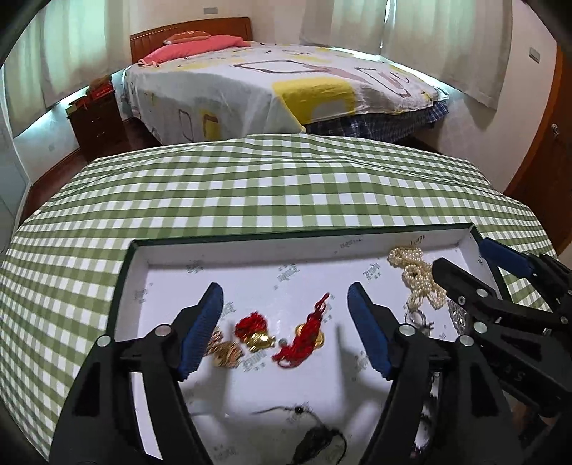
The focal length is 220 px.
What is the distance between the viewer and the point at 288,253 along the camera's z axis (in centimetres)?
17.2

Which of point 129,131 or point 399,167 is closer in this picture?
point 399,167

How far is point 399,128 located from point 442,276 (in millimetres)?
829

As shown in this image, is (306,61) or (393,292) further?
(306,61)

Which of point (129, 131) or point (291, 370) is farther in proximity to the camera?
point (129, 131)

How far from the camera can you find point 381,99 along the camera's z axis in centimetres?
51.5

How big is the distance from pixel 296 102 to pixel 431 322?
373mm

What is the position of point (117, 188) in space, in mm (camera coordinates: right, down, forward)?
(-233, -59, 235)

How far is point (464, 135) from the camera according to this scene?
1043 mm

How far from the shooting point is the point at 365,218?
0.719 feet

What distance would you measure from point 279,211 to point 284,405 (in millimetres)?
171

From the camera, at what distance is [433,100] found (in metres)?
0.884

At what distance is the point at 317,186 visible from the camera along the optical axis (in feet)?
0.782

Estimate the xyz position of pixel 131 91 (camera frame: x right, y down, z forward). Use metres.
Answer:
(-1.115, -1.003, 1.050)

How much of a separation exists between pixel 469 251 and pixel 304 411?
0.223m

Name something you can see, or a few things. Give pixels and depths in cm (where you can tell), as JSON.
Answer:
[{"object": "bed", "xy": [286, 82], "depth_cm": 33.7}, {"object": "pearls", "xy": [417, 277], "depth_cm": 17.0}, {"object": "dark cord pendant", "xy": [315, 440]}, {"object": "dark wooden nightstand", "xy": [95, 122]}, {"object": "checked tablecloth", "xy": [268, 186], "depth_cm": 24.2}, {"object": "shallow white-lined box lid", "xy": [250, 252], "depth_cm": 16.8}]

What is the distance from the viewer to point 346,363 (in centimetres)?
12.9

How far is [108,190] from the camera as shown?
0.765 ft
